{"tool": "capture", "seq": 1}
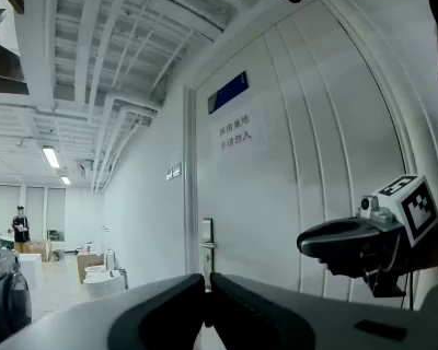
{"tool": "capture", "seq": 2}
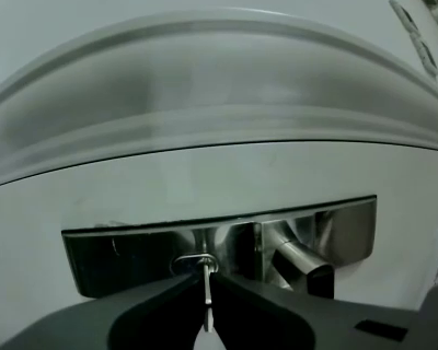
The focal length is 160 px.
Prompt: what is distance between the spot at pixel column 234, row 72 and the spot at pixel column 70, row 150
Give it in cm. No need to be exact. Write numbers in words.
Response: Fifteen centimetres.

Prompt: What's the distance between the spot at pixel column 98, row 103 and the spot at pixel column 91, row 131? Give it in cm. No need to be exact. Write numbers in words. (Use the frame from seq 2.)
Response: Two centimetres.

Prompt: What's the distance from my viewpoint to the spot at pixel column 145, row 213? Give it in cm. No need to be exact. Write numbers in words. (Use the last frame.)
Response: Twelve centimetres.

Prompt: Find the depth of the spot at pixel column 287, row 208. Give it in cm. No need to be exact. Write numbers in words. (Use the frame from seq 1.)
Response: Fifty-four centimetres.

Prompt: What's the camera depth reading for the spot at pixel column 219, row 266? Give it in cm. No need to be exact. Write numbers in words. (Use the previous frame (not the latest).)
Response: Seventy-two centimetres.

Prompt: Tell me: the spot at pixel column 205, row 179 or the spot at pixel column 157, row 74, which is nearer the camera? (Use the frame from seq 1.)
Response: The spot at pixel column 205, row 179.

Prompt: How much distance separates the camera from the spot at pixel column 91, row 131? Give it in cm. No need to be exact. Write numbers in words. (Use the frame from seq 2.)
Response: Eleven centimetres.

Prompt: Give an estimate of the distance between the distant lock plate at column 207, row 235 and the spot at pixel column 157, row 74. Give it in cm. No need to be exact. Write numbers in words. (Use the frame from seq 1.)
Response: One hundred sixty-nine centimetres.

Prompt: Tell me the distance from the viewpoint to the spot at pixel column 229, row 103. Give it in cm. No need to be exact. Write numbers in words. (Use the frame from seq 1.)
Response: Eighty-two centimetres.

